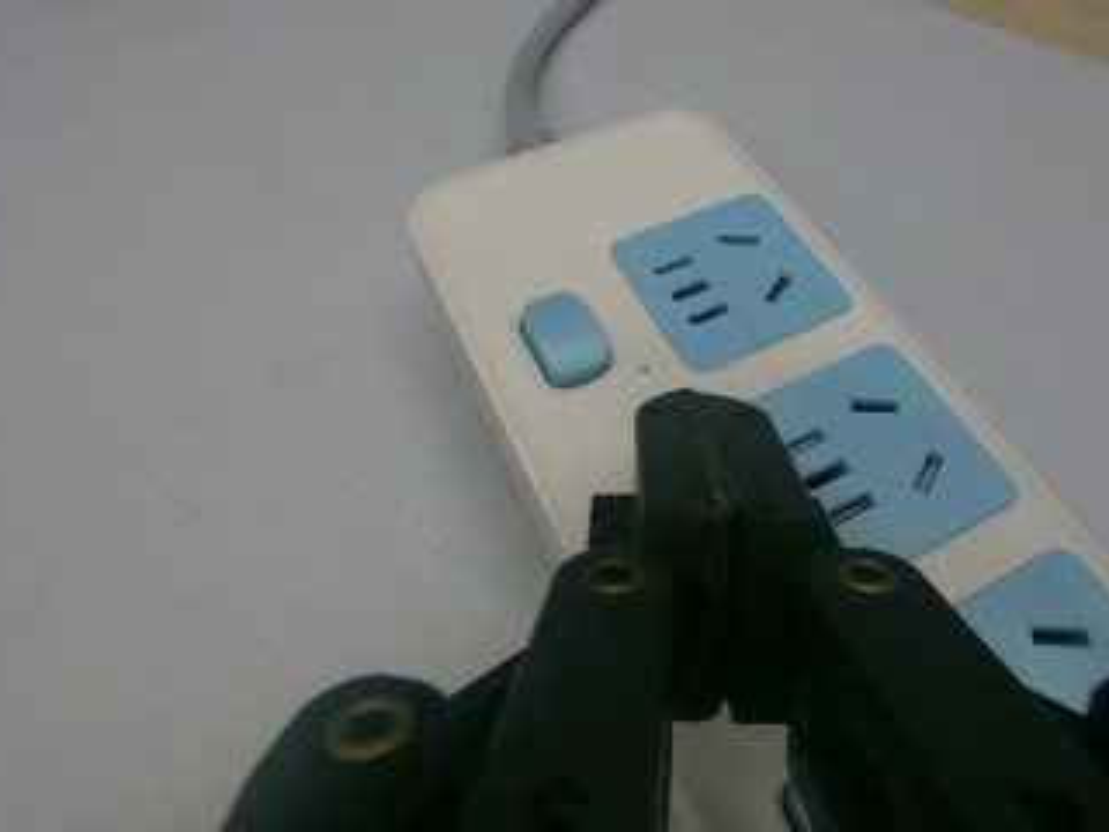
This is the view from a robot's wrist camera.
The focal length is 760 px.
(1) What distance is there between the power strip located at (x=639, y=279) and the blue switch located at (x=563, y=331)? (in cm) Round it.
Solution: 2
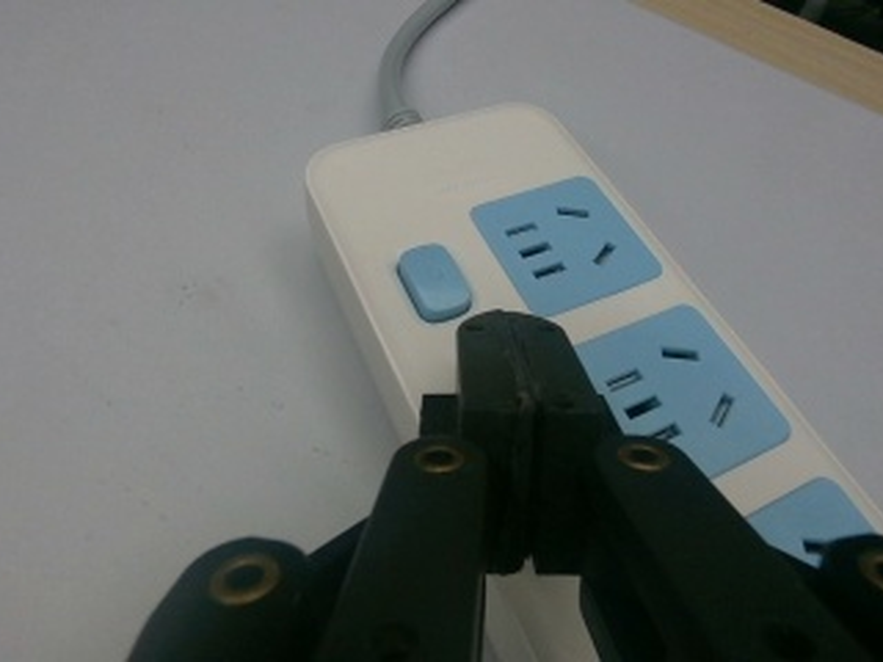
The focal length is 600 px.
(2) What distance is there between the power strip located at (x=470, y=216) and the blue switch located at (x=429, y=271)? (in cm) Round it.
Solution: 2
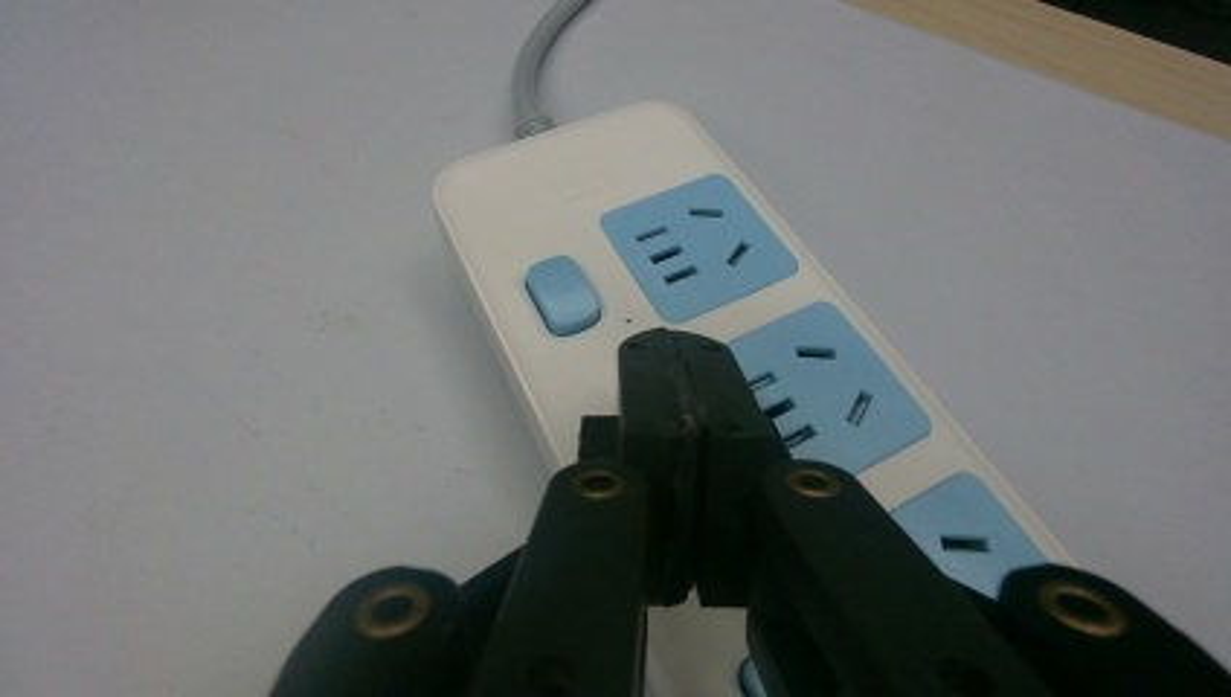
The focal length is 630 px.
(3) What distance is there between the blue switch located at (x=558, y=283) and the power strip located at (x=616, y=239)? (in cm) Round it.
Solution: 2
